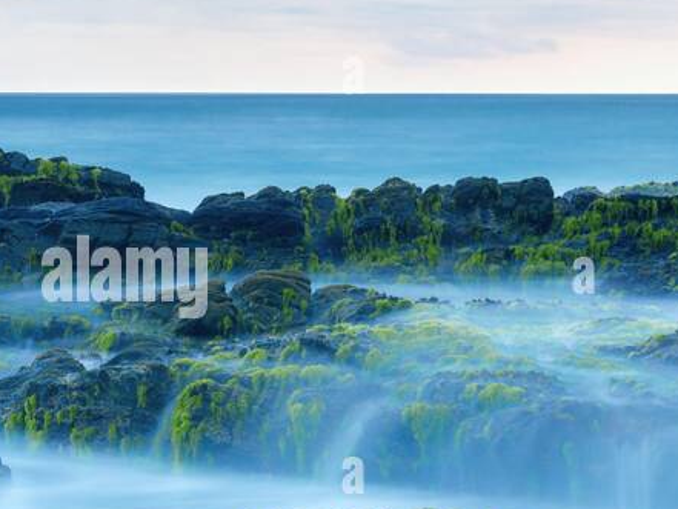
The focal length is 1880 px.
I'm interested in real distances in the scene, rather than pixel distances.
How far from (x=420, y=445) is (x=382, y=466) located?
1.15 ft

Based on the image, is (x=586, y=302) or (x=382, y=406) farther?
(x=586, y=302)

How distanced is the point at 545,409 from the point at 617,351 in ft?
7.67

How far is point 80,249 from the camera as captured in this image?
73.2 ft

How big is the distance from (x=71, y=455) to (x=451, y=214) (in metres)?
9.06

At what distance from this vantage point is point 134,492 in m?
14.5

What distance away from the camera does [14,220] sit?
2258 cm

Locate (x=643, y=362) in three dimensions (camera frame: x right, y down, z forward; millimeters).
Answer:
(2490, 894, 15875)

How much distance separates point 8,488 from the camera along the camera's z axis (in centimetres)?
1440

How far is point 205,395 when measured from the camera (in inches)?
606

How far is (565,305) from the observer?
20.0 meters

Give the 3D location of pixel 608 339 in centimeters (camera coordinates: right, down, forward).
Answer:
(240, 77, 1726)

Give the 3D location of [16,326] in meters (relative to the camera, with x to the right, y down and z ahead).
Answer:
(-3.35, 0.74, 19.37)

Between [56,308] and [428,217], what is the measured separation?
549 centimetres

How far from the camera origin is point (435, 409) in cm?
1464

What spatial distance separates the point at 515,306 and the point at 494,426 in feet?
18.1

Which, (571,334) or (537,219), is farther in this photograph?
(537,219)

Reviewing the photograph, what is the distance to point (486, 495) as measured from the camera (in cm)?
1419

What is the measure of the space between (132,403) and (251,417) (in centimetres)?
107

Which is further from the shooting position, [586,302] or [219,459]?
[586,302]

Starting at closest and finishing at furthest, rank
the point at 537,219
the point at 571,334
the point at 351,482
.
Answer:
the point at 351,482
the point at 571,334
the point at 537,219

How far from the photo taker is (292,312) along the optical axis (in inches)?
727

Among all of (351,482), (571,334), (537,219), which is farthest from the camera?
(537,219)
